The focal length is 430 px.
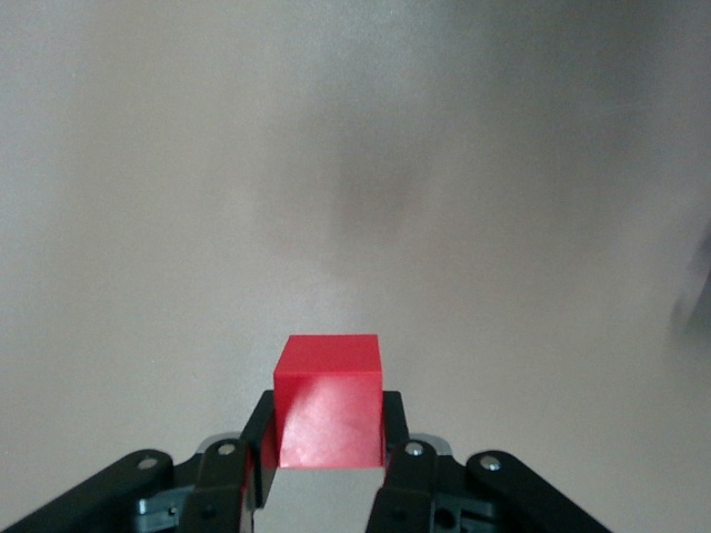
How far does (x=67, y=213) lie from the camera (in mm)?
276

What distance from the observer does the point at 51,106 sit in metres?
0.264

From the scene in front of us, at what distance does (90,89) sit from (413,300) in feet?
0.792

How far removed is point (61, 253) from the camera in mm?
281

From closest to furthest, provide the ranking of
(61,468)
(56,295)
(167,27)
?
(167,27)
(56,295)
(61,468)

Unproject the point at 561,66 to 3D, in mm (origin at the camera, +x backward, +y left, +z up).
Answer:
(-260, -124, 125)

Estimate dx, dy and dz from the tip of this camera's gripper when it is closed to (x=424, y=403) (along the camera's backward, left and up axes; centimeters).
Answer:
(-13.6, -5.6, -3.0)

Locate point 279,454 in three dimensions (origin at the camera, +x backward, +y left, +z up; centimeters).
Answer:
(-14.1, 2.6, -6.0)

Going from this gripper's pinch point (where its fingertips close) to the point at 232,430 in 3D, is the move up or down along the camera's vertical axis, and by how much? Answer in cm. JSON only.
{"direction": "down", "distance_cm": 5.1}

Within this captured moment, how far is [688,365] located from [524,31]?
0.249m

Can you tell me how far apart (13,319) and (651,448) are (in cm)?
45.5

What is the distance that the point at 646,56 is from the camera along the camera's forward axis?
25.9cm

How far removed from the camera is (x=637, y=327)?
291 millimetres

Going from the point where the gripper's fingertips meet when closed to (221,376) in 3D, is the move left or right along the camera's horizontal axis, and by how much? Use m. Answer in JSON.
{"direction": "left", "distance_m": 0.085}

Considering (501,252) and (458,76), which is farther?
(501,252)

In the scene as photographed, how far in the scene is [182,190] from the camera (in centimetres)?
27.3

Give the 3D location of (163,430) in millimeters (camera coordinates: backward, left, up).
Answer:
(-304, 139, -113)

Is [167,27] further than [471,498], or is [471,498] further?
[167,27]

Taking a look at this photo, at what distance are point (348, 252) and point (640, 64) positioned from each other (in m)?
0.213

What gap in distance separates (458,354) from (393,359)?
44mm

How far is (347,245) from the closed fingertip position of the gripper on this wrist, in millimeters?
140

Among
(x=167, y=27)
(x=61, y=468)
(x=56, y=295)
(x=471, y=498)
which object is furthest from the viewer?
(x=61, y=468)

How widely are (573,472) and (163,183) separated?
34.8 centimetres

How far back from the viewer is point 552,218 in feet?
0.910

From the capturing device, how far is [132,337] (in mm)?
292

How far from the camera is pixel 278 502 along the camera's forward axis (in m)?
0.315

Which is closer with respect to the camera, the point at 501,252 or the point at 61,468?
the point at 501,252
